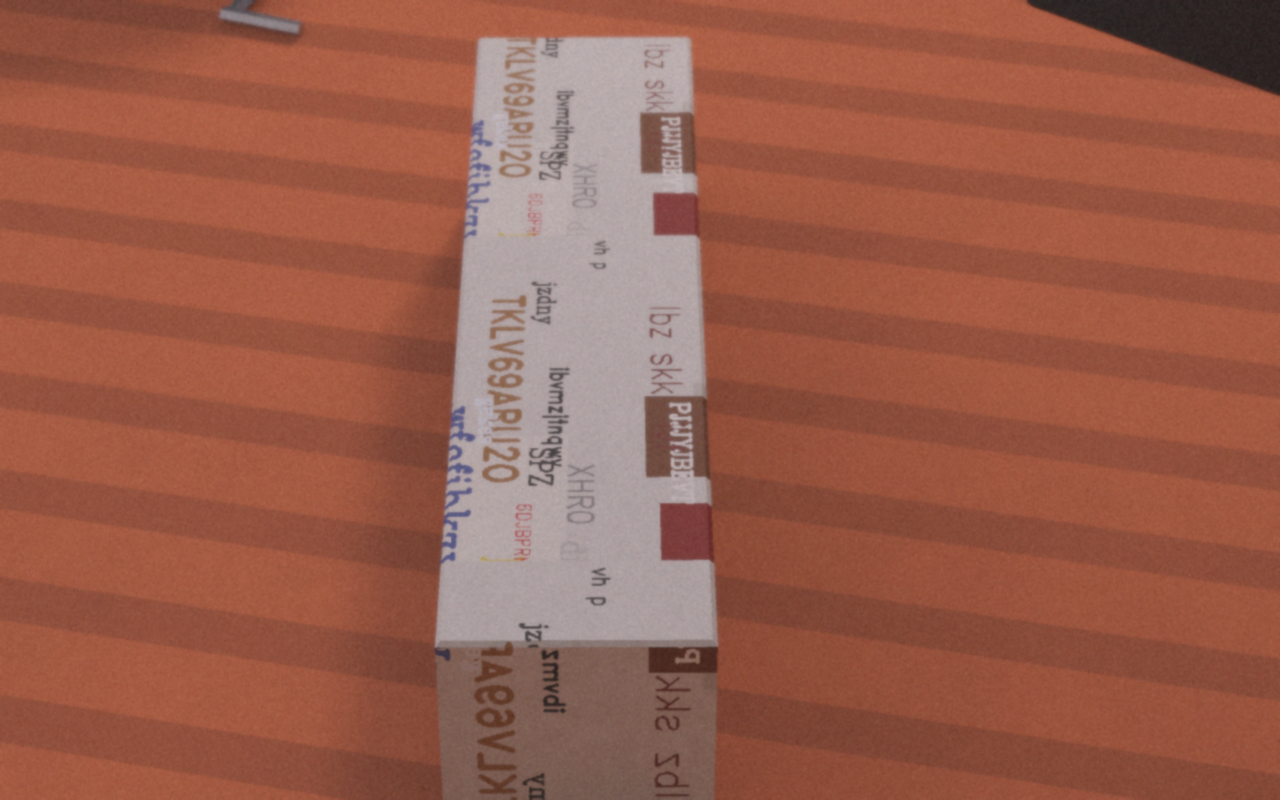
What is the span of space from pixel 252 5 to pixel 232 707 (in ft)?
0.817

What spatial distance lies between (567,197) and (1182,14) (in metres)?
0.125

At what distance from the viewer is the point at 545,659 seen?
0.468m

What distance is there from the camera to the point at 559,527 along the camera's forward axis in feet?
1.604

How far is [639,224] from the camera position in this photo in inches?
22.15

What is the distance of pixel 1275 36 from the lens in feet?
1.671

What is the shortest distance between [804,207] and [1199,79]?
0.357 feet

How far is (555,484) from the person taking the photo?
1.635 feet

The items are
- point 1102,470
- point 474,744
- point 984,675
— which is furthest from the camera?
point 1102,470

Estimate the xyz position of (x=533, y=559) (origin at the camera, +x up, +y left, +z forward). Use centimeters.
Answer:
(-2.6, 1.7, 48.2)

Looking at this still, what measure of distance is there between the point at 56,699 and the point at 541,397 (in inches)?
3.91

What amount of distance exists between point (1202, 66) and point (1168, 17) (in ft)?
0.035

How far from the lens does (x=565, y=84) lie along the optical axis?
0.605m

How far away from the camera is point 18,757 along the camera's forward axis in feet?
1.635

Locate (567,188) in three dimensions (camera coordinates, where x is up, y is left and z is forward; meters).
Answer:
(0.041, 0.014, 0.573)

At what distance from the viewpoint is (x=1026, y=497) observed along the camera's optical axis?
1.823ft

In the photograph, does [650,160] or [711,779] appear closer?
[711,779]

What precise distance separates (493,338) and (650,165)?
66 mm

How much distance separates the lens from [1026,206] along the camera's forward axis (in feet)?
2.090

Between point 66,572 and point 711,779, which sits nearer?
point 711,779

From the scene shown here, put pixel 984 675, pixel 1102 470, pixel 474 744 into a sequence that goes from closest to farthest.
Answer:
pixel 474 744 < pixel 984 675 < pixel 1102 470

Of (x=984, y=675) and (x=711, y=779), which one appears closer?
(x=711, y=779)

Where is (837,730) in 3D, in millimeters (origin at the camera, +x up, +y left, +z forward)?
(-57, -34, 504)
